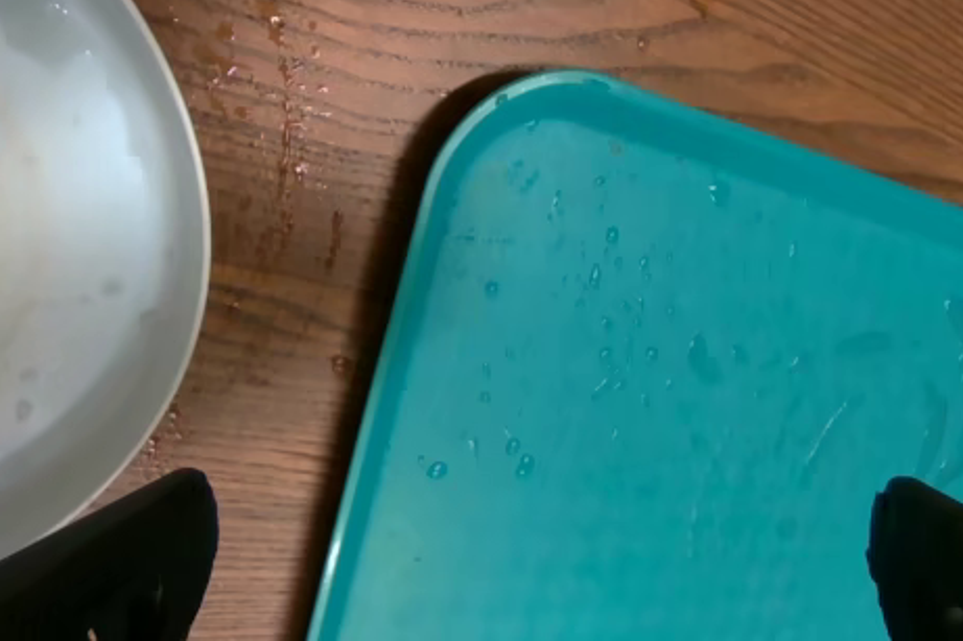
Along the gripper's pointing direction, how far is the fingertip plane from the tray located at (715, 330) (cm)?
approximately 16.3 centimeters

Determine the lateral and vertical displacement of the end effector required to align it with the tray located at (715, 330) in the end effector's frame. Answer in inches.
right by 2.7 inches, then down by 2.8 inches

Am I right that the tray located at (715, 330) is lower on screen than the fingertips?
no

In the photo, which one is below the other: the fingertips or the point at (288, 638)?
the point at (288, 638)

